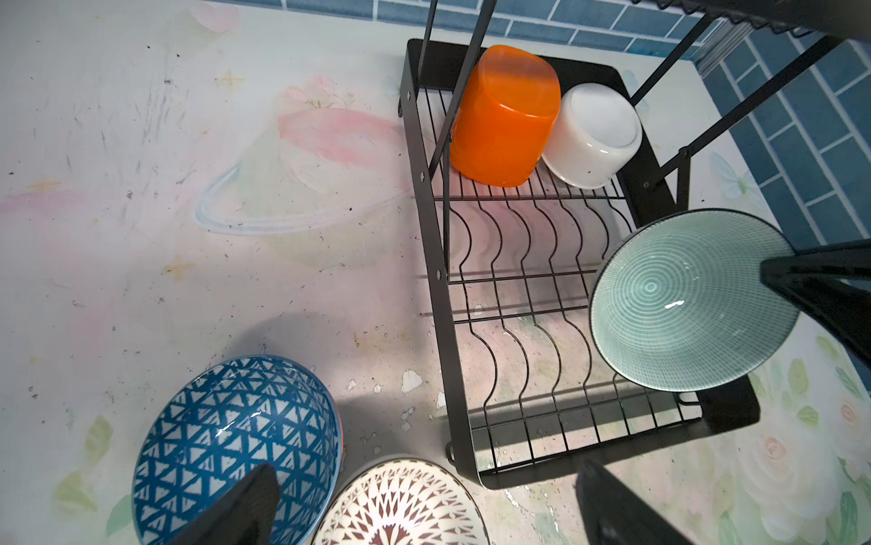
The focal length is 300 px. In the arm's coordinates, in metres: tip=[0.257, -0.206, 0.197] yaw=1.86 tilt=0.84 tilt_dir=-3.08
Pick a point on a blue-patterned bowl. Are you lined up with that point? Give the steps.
Blue-patterned bowl: pixel (255, 413)
Where the gripper would land if lowered vertically: (373, 429)
Gap right in the picture: about -0.091 m
Gap up in the picture: about 0.013 m
Picture right, in the arm's axes = (cos(yaw), sin(yaw)) = (cos(1.86), sin(1.86)) = (-0.285, 0.958)
Picture up, in the arm's axes = (-sin(yaw), cos(yaw)) = (-0.958, -0.285)
Move = gap right * picture right + gap up * picture up = -0.091 * (-0.285, 0.958) + 0.013 * (-0.958, -0.285) = (0.013, -0.091) m
New position = tip + move = (0.257, -0.206) + (0.013, -0.091) = (0.270, -0.297) m
Length of the move = sqrt(0.013^2 + (-0.091)^2) = 0.092 m
Lined up (within 0.02 m)? 0.092 >= 0.02, so no
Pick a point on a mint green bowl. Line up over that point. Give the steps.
Mint green bowl: pixel (687, 320)
Where the gripper would land if lowered vertically: (373, 429)
Gap right in the picture: about 0.214 m
Gap up in the picture: about 0.072 m
Picture right, in the arm's axes = (cos(yaw), sin(yaw)) = (cos(1.86), sin(1.86)) = (-0.285, 0.958)
Picture up, in the arm's axes = (-sin(yaw), cos(yaw)) = (-0.958, -0.285)
Move = gap right * picture right + gap up * picture up = 0.214 * (-0.285, 0.958) + 0.072 * (-0.958, -0.285) = (-0.130, 0.184) m
New position = tip + move = (0.257, -0.206) + (-0.130, 0.184) = (0.127, -0.022) m
Length of the move = sqrt((-0.130)^2 + 0.184^2) = 0.225 m
Lined up before moving (within 0.02 m)? 0.225 >= 0.02, so no
